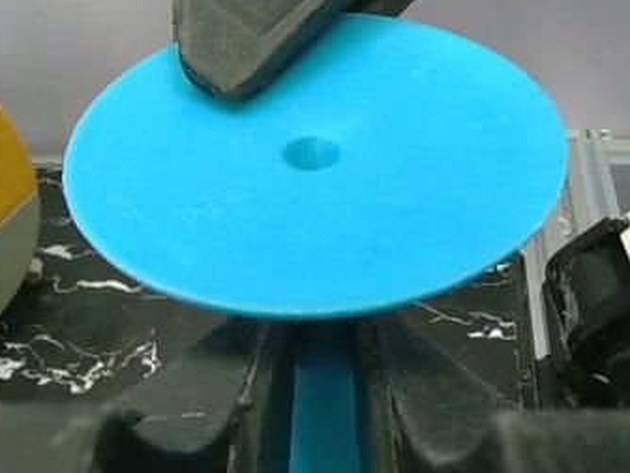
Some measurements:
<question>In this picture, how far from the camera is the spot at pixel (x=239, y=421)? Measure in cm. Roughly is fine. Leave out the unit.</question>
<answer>7</answer>
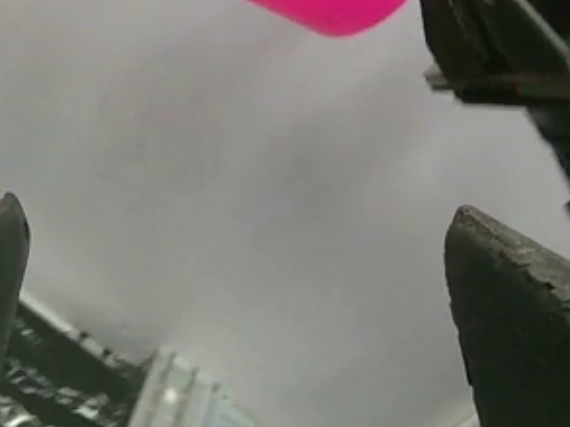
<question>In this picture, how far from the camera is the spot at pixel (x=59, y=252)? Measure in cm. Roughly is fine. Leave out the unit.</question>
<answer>75</answer>
